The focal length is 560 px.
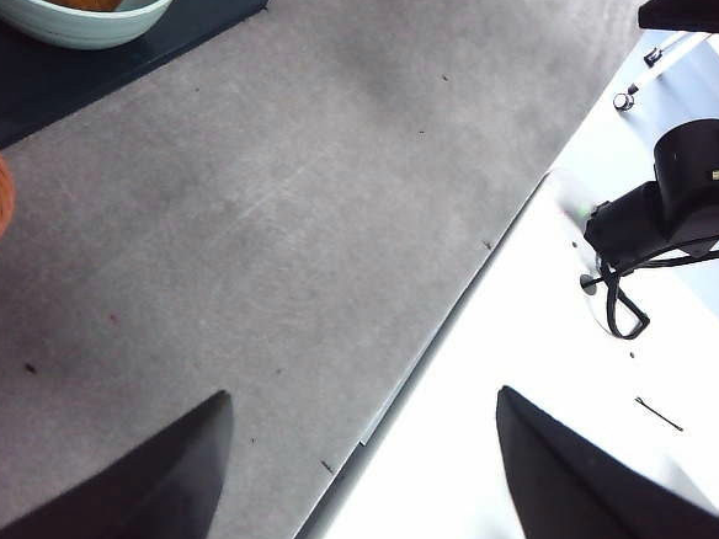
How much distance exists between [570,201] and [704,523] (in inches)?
19.00

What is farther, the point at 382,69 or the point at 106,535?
the point at 382,69

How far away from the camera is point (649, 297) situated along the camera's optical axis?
522mm

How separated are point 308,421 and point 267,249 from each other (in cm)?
10.7

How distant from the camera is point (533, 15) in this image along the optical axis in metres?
0.614

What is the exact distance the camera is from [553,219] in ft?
1.631

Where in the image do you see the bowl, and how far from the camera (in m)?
(73,30), 0.290 m

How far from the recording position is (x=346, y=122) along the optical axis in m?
0.421

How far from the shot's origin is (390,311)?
0.376 m

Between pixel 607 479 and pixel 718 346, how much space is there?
1.859 ft

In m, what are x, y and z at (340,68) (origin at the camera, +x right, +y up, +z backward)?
(-0.015, 0.157, -0.438)

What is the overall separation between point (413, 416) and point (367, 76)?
26.7cm

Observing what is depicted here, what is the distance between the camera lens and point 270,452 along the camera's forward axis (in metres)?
0.303

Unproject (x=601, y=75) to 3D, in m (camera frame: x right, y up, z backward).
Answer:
(0.276, 0.221, -0.638)

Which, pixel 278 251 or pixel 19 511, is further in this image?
pixel 278 251

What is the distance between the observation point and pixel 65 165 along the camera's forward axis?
30.7 cm

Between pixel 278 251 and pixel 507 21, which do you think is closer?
pixel 278 251

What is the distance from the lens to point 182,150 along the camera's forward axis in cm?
34.5
